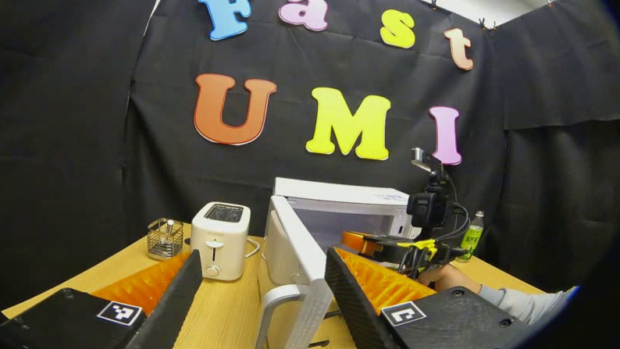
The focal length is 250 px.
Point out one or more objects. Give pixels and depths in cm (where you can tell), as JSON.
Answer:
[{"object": "door", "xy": [295, 252], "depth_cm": 24.6}, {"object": "handle", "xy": [277, 322]}]

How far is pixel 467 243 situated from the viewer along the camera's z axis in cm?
68.4

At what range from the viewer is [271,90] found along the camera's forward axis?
2.833 feet

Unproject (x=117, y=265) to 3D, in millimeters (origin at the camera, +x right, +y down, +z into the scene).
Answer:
(-397, 242, 388)

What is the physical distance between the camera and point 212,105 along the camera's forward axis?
809 mm

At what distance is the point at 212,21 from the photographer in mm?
782

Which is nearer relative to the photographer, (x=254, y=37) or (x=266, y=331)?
(x=266, y=331)

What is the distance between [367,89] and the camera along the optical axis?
0.934 meters

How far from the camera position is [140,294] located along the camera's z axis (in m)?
0.083

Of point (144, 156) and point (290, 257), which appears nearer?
point (290, 257)

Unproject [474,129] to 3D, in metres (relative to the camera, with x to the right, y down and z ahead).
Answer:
(0.800, -0.210, 0.995)

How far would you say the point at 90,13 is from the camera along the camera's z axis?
0.385 meters

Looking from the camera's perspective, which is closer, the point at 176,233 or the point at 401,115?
the point at 176,233

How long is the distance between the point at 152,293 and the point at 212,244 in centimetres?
38.7

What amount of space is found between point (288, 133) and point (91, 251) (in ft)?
2.938

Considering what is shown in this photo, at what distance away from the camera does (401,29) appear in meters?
0.936

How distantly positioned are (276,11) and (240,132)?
62.3cm

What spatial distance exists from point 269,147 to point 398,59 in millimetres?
714
